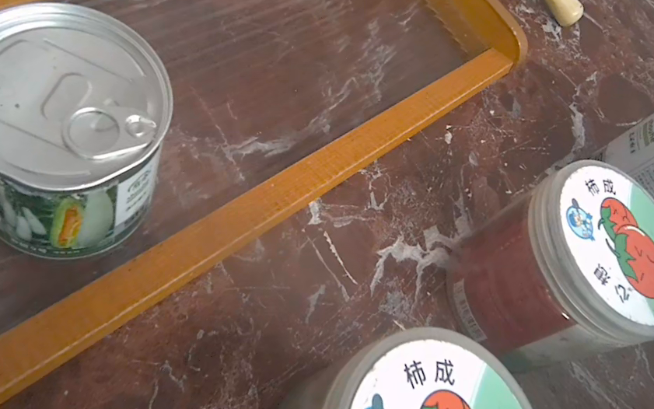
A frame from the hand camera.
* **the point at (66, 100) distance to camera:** 18.3 cm
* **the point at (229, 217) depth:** 25.0 cm
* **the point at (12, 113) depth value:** 17.4 cm
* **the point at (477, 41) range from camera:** 39.2 cm
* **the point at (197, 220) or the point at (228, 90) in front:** The point at (197, 220)
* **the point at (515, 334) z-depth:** 27.3 cm
